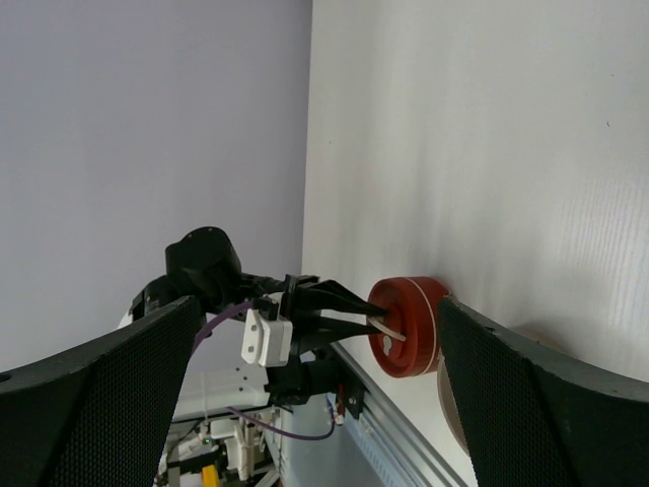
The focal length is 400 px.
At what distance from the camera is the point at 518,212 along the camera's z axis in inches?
14.30

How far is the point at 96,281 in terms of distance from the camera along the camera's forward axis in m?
0.84

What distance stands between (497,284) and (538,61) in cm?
20.3

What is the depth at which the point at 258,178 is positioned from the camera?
0.92 metres

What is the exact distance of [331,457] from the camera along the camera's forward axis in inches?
32.30

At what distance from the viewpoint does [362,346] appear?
671mm

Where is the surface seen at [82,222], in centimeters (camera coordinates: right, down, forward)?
(-49.5, -5.0, 80.6)

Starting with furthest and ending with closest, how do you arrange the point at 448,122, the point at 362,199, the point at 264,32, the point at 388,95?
the point at 264,32 > the point at 362,199 > the point at 388,95 > the point at 448,122

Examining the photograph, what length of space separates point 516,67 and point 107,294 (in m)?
0.86

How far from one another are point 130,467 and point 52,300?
35.19 inches

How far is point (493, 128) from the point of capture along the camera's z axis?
0.39 meters

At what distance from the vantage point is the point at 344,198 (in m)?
0.71

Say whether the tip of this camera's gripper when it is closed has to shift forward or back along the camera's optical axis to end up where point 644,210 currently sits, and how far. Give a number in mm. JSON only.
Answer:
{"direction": "forward", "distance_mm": 118}

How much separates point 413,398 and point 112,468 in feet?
1.65

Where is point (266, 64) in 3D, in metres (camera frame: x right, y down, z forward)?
(-0.127, -0.398, 0.863)

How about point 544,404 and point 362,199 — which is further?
point 362,199

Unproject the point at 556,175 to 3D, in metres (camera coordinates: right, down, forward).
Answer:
(0.192, -0.060, 0.326)

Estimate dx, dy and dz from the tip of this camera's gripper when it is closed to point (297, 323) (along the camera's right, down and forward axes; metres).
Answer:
(-0.023, 0.057, 0.254)

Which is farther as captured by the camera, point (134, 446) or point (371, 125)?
point (371, 125)

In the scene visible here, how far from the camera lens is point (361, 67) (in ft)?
2.06

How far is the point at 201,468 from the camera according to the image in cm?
152.1

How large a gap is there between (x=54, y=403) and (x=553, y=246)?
358mm

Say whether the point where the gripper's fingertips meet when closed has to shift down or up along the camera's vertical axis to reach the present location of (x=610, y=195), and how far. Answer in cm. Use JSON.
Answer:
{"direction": "up", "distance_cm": 5.8}

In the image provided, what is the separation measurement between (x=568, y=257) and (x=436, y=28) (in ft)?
0.99

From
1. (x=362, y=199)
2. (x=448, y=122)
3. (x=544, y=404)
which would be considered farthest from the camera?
(x=362, y=199)

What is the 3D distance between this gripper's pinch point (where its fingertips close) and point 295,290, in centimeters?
24.8
